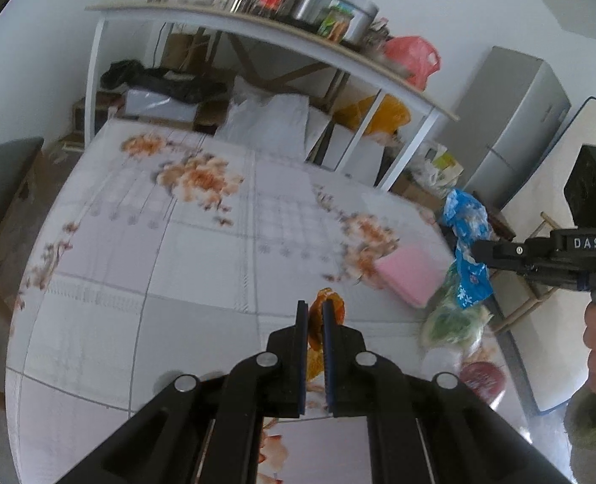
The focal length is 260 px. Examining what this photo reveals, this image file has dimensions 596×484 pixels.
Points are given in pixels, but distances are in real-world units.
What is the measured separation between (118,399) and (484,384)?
28.9cm

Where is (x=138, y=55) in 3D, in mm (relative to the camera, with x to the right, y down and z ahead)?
(-905, -1043, 965)

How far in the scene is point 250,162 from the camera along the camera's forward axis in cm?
40.0

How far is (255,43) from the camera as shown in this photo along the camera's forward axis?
123.0cm

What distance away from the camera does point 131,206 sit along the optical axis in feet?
0.787

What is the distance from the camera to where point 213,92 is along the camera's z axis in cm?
82.0

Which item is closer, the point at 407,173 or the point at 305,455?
the point at 305,455

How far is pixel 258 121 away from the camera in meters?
1.050

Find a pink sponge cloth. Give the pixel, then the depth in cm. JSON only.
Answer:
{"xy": [410, 273], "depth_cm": 30.7}

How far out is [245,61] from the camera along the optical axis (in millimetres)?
1234

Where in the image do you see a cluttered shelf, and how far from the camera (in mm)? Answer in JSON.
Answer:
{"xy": [268, 27], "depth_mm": 461}

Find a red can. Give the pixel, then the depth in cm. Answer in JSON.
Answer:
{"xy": [482, 380], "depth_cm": 16.7}

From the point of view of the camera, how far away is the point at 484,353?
10.90 inches

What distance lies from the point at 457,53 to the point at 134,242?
2277 mm

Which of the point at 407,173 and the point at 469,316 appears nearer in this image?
the point at 469,316

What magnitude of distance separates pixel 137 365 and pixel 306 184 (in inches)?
13.71

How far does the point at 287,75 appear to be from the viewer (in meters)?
1.284

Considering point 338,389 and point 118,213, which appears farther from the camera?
point 118,213

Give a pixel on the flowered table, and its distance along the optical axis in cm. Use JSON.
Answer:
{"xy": [191, 258], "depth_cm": 22.9}

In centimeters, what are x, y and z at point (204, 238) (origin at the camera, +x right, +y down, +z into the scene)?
(-9.5, -0.4, 25.4)

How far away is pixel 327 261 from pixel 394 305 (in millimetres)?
97

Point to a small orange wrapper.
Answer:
[316,320]
